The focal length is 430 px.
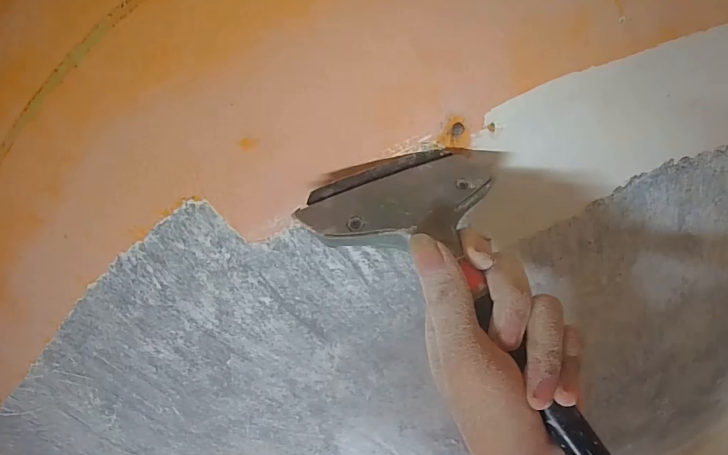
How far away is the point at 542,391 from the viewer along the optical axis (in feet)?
0.555

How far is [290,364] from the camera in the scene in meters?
0.323

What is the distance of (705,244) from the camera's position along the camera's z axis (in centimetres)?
31.0

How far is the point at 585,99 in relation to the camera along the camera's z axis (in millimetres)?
229

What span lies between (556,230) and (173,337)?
0.289m

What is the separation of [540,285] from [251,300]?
21.3 cm

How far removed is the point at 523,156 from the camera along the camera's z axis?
248 millimetres

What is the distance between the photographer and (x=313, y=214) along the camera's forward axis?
0.225m

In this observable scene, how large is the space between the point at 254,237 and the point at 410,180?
0.099 meters

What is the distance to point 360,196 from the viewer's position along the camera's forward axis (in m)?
0.226

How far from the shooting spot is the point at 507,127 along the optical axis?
0.239 metres

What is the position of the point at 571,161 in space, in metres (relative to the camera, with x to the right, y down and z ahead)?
(0.128, -0.046, 0.251)

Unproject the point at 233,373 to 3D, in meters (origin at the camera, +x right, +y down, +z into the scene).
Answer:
(-0.109, 0.108, 0.321)

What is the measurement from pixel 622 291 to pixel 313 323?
264 mm

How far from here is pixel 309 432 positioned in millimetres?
379

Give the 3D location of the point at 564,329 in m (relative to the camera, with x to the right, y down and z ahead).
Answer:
(0.096, 0.049, 0.189)
